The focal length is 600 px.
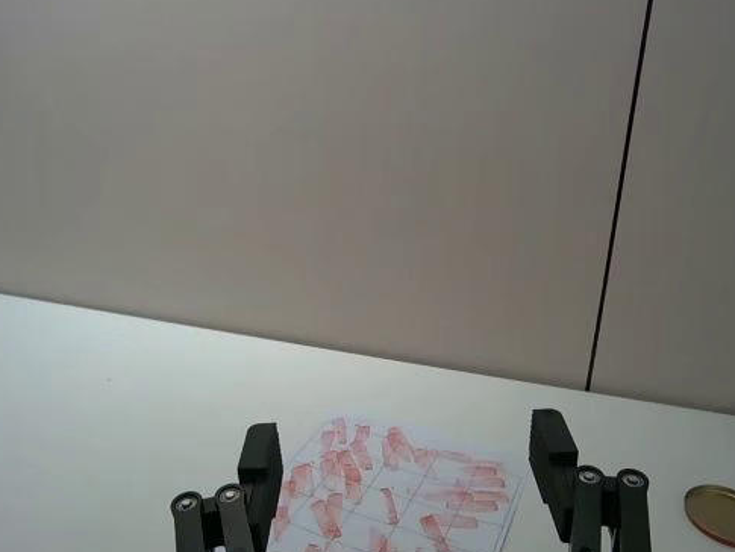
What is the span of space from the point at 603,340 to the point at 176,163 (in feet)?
1.723

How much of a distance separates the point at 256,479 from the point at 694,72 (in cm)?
52.6

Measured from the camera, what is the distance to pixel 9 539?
0.472 m

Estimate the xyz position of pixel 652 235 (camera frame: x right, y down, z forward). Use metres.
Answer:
(0.277, -0.039, 0.569)

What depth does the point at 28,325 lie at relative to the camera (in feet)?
2.612

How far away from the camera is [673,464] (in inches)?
21.16

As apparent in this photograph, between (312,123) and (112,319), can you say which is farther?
(112,319)

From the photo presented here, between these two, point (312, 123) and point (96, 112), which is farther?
point (96, 112)

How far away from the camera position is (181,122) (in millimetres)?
691

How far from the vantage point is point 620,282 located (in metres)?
0.596

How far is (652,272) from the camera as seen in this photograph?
0.582 m

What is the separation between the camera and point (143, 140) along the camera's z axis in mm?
717

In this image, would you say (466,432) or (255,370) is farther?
(255,370)

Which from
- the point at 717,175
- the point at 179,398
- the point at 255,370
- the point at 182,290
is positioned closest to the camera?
the point at 717,175

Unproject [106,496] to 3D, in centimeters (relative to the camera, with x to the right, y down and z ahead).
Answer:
(-22.2, 18.8, 51.1)

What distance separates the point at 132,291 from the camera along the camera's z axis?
0.812 metres

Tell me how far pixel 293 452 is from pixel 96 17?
524mm

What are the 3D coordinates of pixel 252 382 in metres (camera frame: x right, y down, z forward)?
(-0.127, 0.118, 0.665)

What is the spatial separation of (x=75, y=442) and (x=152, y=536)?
0.161 m

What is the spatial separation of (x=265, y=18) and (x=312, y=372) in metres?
0.381

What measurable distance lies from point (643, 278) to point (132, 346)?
594 mm

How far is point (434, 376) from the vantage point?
67.6 centimetres

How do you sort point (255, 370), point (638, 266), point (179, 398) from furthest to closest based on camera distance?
point (255, 370) → point (179, 398) → point (638, 266)
